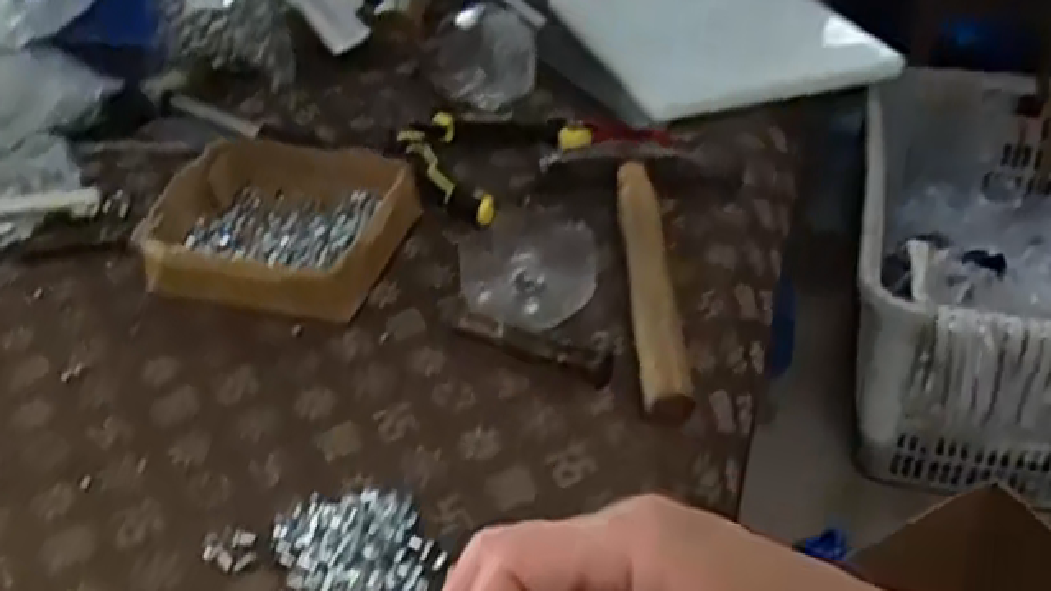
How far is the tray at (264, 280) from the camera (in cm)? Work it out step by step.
Opposite edges: (155, 200), (403, 240)
Physical size ≈ 15.0 cm
Apparent size = √((403 - 155)² + (240 - 200)²) = 251 px
Focal length ≈ 1060 px
Depth = focal length × physical size / apparent size = 1060 × 15.0 / 251 = 63.3 cm
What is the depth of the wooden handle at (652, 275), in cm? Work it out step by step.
Opposite edges: (632, 160), (671, 421)
Physical size ≈ 15.1 cm
Apparent size = √((671 - 632)² + (421 - 160)²) = 264 px
Depth = focal length × physical size / apparent size = 1060 × 15.1 / 264 = 60.6 cm
